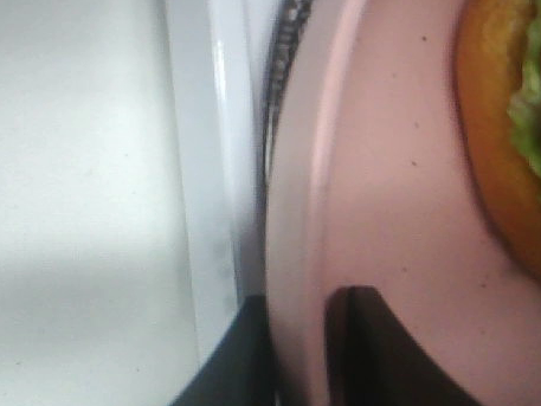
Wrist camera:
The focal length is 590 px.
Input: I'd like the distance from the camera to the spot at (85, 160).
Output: 6.0 in
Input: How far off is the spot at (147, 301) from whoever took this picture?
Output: 6.3 in
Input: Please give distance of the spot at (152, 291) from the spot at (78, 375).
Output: 1.0 in
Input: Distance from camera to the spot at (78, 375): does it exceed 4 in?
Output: yes
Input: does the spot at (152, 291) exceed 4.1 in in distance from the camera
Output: yes
